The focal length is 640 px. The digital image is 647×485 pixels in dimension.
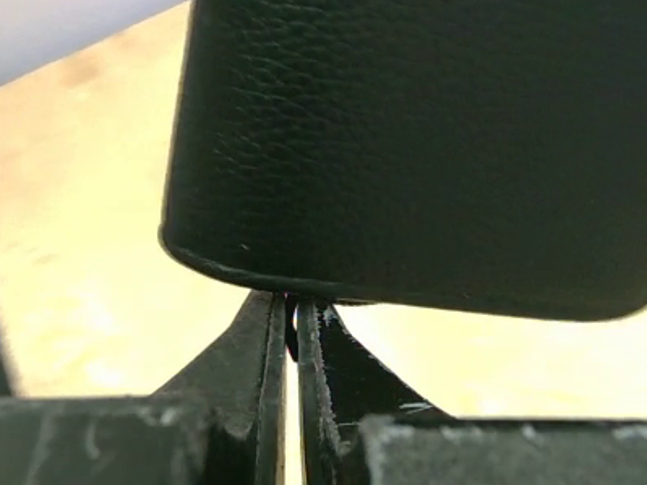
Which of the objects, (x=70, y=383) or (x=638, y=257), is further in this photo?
(x=70, y=383)

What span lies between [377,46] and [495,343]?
0.38 m

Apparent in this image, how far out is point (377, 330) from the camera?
453 mm

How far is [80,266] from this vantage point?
50.1 centimetres

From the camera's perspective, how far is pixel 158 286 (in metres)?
0.49

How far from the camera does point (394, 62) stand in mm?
91

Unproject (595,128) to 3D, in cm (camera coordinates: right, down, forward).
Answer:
(4.1, -1.7, 9.7)

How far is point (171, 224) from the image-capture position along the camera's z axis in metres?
0.11

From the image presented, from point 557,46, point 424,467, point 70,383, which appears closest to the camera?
point 424,467

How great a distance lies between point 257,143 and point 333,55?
1.8cm

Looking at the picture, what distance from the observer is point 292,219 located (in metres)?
0.10

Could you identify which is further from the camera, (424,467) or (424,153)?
(424,153)

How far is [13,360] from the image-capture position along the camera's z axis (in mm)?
465

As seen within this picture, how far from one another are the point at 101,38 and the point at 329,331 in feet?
2.17

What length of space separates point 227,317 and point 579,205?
0.39 m

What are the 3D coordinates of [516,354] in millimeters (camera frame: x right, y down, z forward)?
(129, 75, 435)

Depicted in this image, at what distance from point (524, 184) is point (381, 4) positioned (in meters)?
0.04

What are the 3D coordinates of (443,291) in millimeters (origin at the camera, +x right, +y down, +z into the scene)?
(20, 8, 111)

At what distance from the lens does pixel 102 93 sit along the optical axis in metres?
0.60

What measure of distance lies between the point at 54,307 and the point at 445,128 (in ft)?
1.49

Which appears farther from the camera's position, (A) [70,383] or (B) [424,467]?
(A) [70,383]

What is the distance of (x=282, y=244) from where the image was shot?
0.10 meters

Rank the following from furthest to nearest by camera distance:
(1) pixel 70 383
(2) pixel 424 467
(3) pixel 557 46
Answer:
1. (1) pixel 70 383
2. (3) pixel 557 46
3. (2) pixel 424 467
